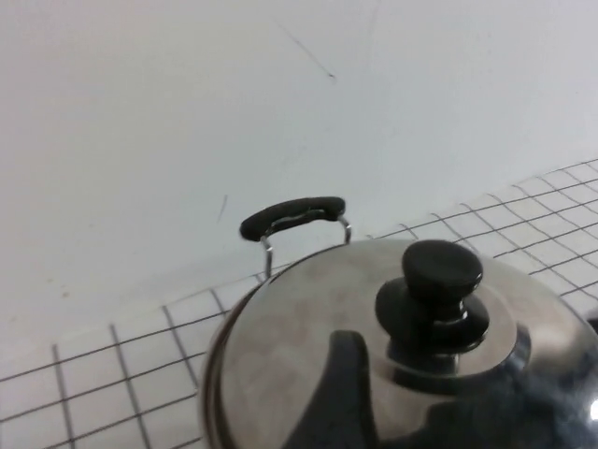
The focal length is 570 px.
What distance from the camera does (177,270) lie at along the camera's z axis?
1.622ft

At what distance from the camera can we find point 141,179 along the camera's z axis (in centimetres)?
42.7

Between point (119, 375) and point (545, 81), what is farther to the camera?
point (545, 81)

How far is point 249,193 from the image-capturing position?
0.496 meters

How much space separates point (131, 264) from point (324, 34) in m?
0.241

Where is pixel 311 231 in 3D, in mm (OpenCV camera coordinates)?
(16, -6, 572)

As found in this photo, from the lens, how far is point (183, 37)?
391mm

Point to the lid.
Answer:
(299, 326)

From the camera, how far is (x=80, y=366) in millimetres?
469

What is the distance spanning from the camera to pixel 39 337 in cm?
45.1

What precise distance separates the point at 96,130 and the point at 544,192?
0.611 metres

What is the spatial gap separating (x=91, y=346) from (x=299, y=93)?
274 mm

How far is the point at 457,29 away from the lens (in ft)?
1.728

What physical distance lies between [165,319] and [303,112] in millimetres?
220

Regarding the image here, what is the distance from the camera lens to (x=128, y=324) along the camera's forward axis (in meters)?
0.497

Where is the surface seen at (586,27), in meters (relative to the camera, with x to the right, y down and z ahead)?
(0.321, -0.232, 0.631)

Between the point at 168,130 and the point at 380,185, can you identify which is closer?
the point at 168,130
